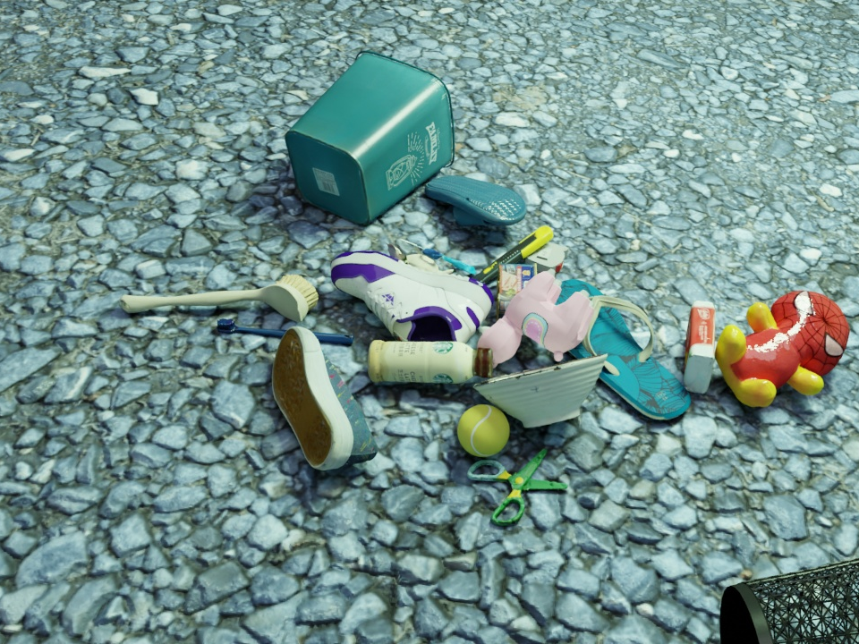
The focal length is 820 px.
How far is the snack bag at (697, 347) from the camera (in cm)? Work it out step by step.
Edge pixels: (703, 300), (697, 393)
Actual size parallel to the image plane ≈ 13.1 cm
Size in pixels = √((703 − 697)² + (393 − 300)²) = 93 px
Depth = focal length × actual size ÷ size in pixels = 820 × 13.1 ÷ 93 = 115.5 cm
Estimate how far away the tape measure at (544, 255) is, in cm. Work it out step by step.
Edge pixels: (527, 258), (565, 258)
Actual size parallel to the image plane ≈ 6.0 cm
Size in pixels = 565 − 527 = 38 px
Depth = focal length × actual size ÷ size in pixels = 820 × 6.0 ÷ 38 = 129.5 cm
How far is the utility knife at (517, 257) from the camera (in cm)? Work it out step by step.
Edge pixels: (479, 281), (551, 228)
Actual size parallel to the image plane ≈ 14.0 cm
Size in pixels = √((551 − 479)² + (281 − 228)²) = 89 px
Depth = focal length × actual size ÷ size in pixels = 820 × 14.0 ÷ 89 = 129.0 cm
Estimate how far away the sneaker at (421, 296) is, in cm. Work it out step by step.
Edge pixels: (331, 271), (487, 315)
Actual size parallel to the image plane ≈ 23.0 cm
Size in pixels = √((487 − 331)² + (315 − 271)²) = 162 px
Depth = focal length × actual size ÷ size in pixels = 820 × 23.0 ÷ 162 = 116.4 cm
